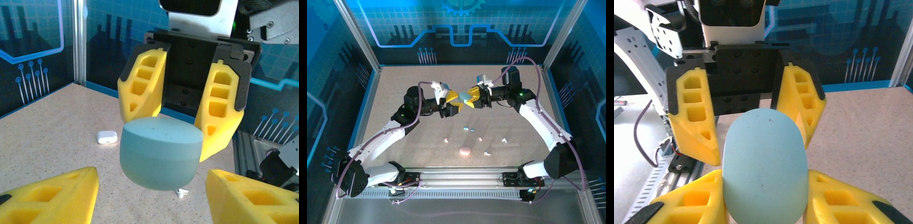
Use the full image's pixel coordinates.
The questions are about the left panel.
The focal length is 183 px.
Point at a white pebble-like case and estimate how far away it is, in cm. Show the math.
Pixel: (106, 136)
Edge pixels: (96, 137), (117, 137)
Size in pixels = 117 − 96 = 21 px
Real size ≈ 5.9 cm
Distance from the camera = focal length × real size / size in pixels = 183 × 5.9 / 21 = 51.4 cm
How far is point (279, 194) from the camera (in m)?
0.06
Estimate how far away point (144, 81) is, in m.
0.12
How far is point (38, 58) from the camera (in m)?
0.63
